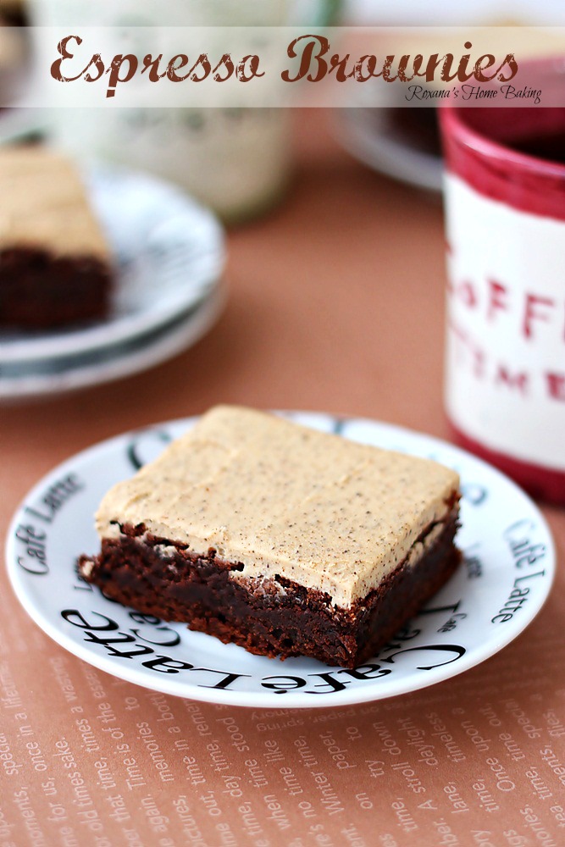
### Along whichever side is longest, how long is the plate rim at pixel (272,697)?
Roughly 12.8 centimeters.

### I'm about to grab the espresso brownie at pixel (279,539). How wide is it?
Roughly 6.0 centimeters.

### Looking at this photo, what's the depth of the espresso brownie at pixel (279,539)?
Roughly 37.8 centimeters.

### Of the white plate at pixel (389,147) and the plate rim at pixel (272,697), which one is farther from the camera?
The white plate.

